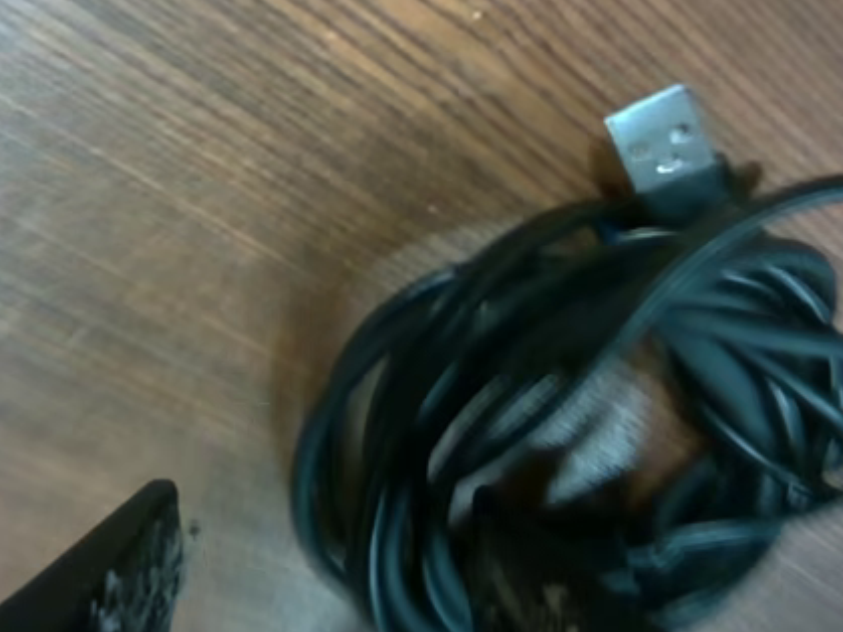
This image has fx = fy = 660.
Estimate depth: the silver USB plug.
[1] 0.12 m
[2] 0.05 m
1
